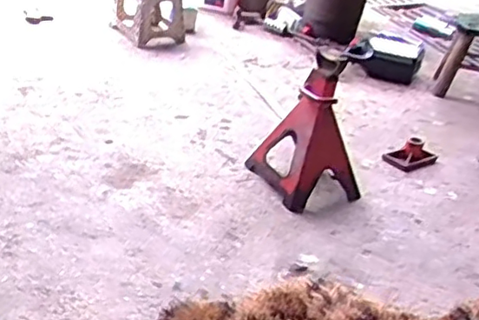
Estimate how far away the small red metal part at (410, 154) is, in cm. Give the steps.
Edges: (387, 163), (424, 141)
Actual size ~ 12.7 cm
Apparent size = sqrt((424 - 387)**2 + (163 - 141)**2) = 43 px
Focal length ~ 610 px
Depth = focal length * actual size / apparent size = 610 * 12.7 / 43 = 180.2 cm
